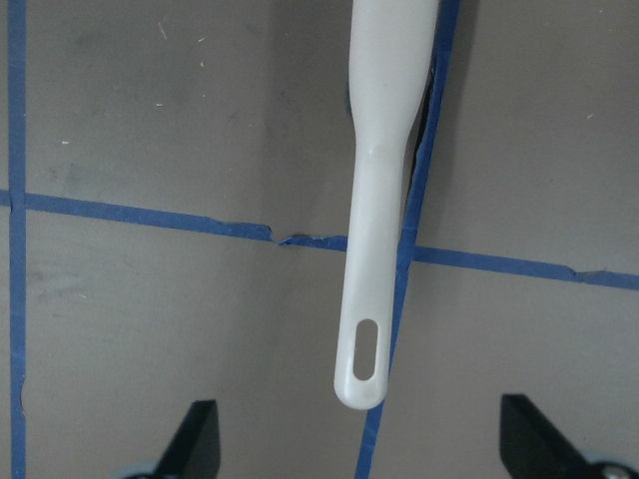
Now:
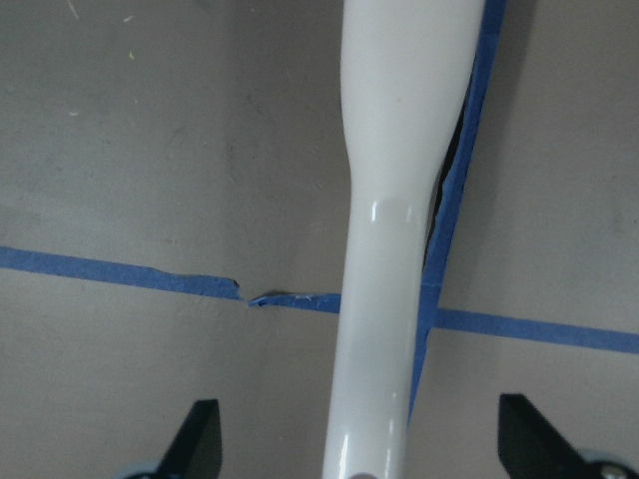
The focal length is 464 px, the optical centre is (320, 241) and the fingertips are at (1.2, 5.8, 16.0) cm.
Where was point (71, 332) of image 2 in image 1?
[145, 268]
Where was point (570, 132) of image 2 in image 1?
[502, 117]
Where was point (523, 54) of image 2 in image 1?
[467, 65]
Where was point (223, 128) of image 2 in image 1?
[263, 114]
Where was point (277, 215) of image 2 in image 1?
[299, 177]
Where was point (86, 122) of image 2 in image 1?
[167, 110]
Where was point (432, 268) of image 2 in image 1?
[411, 216]
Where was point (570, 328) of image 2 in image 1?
[511, 260]
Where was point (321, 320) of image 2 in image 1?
[331, 256]
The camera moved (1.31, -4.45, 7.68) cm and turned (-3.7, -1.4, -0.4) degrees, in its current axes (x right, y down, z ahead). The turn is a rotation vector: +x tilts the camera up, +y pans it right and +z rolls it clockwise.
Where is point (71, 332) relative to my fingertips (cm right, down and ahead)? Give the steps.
Same point in image 1: (145, 268)
Lens distortion: small
Corrected for the turn = (145, 268) rotated by (3.7, 1.4, 0.4) degrees = (158, 237)
Parallax in y = 237 - 332 = -95 px
Pixels from centre = 237 - 241 = -4 px
Depth = (focal length * move down - pixels from centre * move ahead) / parallax = (464 * (-4.45) - (-4) * 7.68) / (-95) = (-2064.8 - (-30.72)) / (-95) = -2034.08 / (-95) = 21.4 cm
Right of the camera = (x - centre x) * depth / focal length = (71 - 320) * 21.4 / 464 = -11.5 cm
Down from the camera = (y - centre y) * depth / focal length = (332 - 241) * 21.4 / 464 = 4.2 cm
Offset = (right, down, depth) - fingertips = (-11.5, 4.2, 21.4) - (1.2, 5.8, 16.0) = (-12.7, -1.6, 5.4) cm
Is that point where the fingertips would close? no
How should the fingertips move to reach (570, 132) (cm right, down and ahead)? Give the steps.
Same point in image 1: (502, 117)
Lens distortion: small
Corrected for the turn = (502, 117) rotated by (3.7, 1.4, 0.4) degrees = (520, 84)
Parallax in x = 520 - 570 = -50 px
Pixels from centre = 520 - 320 = 200 px
Depth = (focal length * move right - pixels from centre * move ahead) / parallax = (464 * 1.31 - 200 * 7.68) / (-50) = (607.84 - 1536) / (-50) = -928.16 / (-50) = 18.6 cm
Right of the camera = (x - centre x) * depth / focal length = (570 - 320) * 18.6 / 464 = 10.0 cm
Down from the camera = (y - centre y) * depth / focal length = (132 - 241) * 18.6 / 464 = -4.4 cm
Offset = (right, down, depth) - fingertips = (10.0, -4.4, 18.6) - (1.2, 5.8, 16.0) = (8.8, -10.2, 2.6) cm
Is that point where the fingertips would close? no
